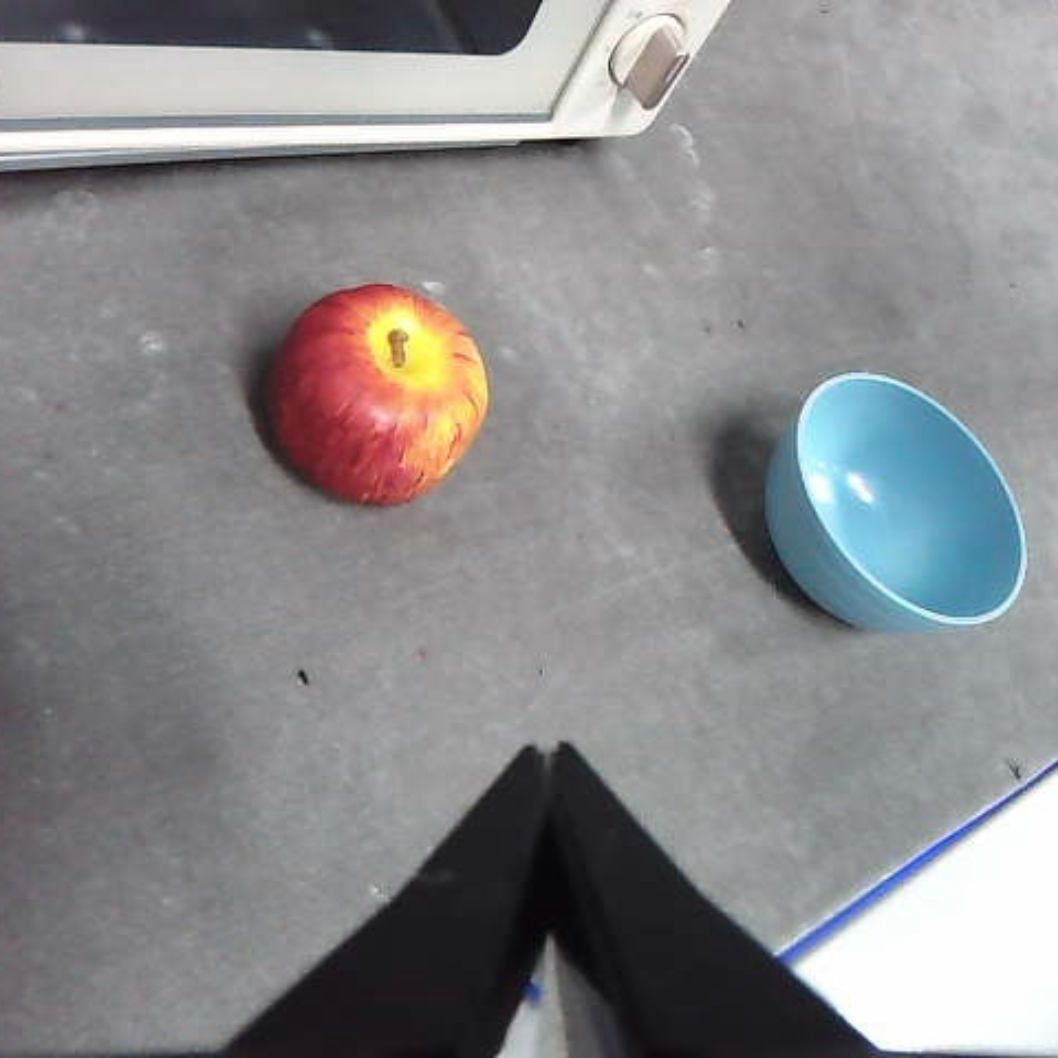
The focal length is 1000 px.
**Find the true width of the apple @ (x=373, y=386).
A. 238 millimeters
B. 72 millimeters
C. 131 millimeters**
B

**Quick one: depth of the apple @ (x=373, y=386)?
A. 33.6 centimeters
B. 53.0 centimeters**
A

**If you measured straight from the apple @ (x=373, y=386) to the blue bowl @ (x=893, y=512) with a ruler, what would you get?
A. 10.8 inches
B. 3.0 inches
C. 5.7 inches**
A

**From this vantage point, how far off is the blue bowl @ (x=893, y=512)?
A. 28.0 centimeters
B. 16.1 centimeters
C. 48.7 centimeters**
C

